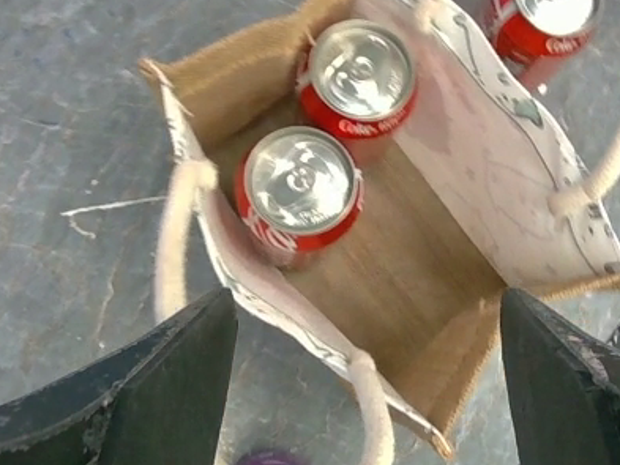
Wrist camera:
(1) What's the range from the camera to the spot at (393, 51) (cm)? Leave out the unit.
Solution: 31
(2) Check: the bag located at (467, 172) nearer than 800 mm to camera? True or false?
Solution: true
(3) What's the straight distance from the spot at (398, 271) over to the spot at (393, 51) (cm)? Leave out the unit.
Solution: 15
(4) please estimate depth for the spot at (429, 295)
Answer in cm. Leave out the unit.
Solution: 41
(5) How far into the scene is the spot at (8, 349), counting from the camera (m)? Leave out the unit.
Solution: 0.39
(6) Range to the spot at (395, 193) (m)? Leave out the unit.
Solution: 0.42
